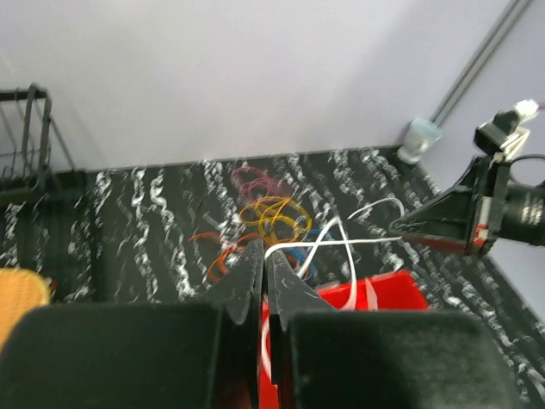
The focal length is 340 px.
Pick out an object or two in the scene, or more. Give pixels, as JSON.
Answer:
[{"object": "white cable", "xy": [346, 241]}]

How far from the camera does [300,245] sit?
0.699 metres

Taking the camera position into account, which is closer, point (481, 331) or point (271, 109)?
point (481, 331)

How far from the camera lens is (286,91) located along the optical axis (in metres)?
0.722

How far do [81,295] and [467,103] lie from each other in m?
0.974

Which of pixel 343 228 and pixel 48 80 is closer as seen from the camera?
pixel 48 80

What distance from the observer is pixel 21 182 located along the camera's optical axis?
0.404 meters

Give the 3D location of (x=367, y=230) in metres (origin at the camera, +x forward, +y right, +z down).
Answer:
(0.772, 0.218, 0.060)

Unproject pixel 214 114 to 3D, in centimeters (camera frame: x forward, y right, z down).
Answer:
(70.9, -12.1, -18.9)

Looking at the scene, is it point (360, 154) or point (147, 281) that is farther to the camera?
point (360, 154)

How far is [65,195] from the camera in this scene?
660 mm

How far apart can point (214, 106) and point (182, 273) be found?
34.0 centimetres

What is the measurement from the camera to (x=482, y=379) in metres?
0.030

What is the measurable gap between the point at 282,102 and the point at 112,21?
0.360 metres

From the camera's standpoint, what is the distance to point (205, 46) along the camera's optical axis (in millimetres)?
584

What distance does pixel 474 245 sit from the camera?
322 millimetres

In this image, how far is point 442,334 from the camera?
1.28 inches

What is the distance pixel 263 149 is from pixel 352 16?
0.348 m
